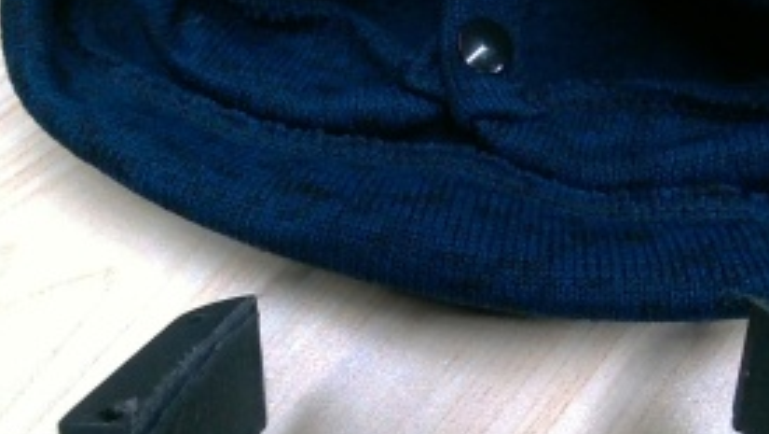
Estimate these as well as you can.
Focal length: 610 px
Input: Tell me the width of the small snap button at (485, 46) in the real world. (Unit: cm) Reply in plain English.
Output: Something like 1.1 cm.
Input: How far is the blue knit garment at (706, 155) to the small snap button at (485, 46) (cm)? Reply in plain English.
Output: It's about 5.0 cm.
